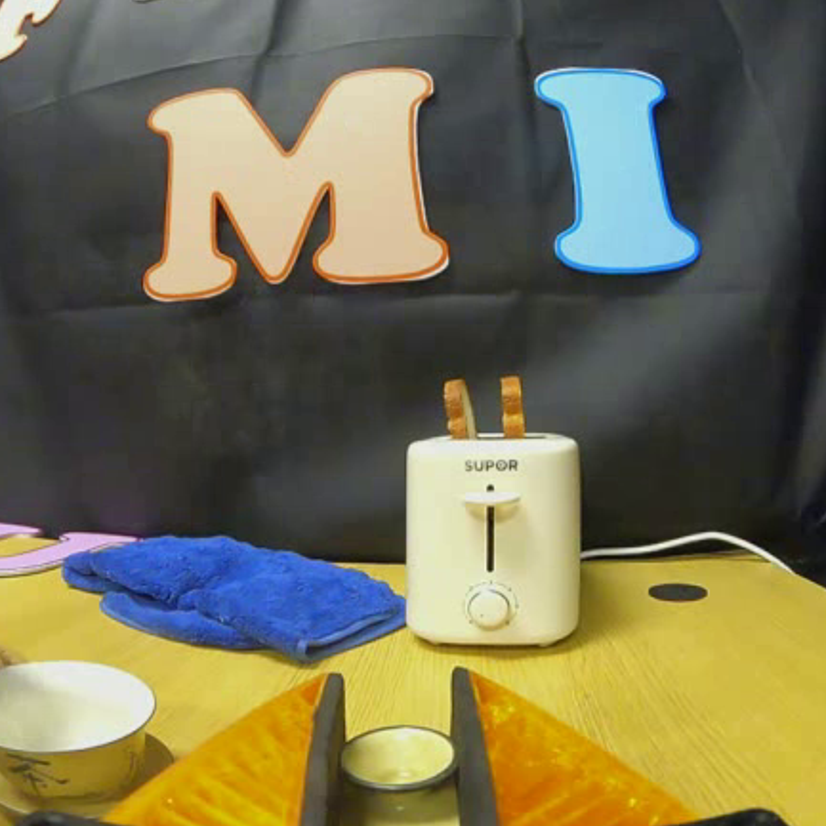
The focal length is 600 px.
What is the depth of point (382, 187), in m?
0.681
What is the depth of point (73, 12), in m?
0.777
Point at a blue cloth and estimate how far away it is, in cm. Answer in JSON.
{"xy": [214, 594], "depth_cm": 47.0}
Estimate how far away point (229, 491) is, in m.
0.770
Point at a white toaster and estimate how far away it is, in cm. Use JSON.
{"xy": [493, 489], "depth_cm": 40.7}
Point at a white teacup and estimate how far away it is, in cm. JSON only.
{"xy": [52, 718], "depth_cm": 20.0}
